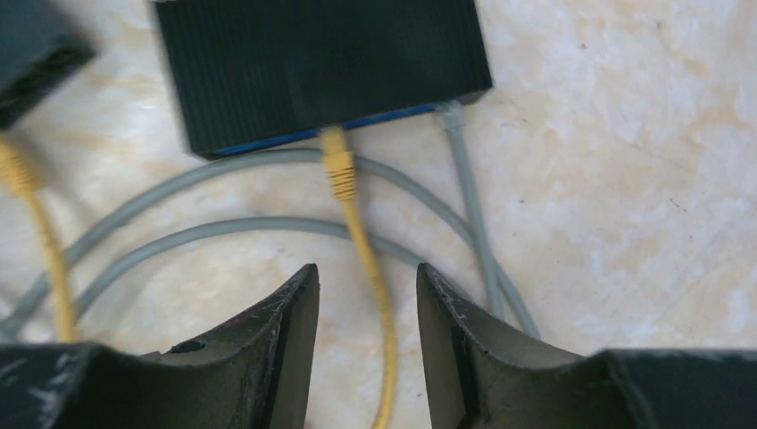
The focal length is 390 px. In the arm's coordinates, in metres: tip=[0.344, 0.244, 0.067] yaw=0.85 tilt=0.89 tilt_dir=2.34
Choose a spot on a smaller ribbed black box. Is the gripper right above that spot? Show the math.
Smaller ribbed black box: pixel (322, 63)
Going straight down, the gripper lands at: (361, 260)
Gap right in the picture ~ -0.019 m
Gap up in the picture ~ 0.087 m
Picture right, in the arm's axes = (cos(yaw), sin(yaw)) = (cos(0.85), sin(0.85)) = (0.660, 0.751)
Picture up, in the arm's axes = (-sin(yaw), cos(yaw)) = (-0.751, 0.660)
Move = gap right * picture right + gap up * picture up = -0.019 * (0.660, 0.751) + 0.087 * (-0.751, 0.660) = (-0.078, 0.043) m
Goal = tip + move = (0.344, 0.244) + (-0.078, 0.043) = (0.266, 0.287) m
Length of the move = sqrt((-0.078)**2 + 0.043**2) = 0.089 m
Lined up (within 0.02 m)? 0.089 >= 0.02, so no
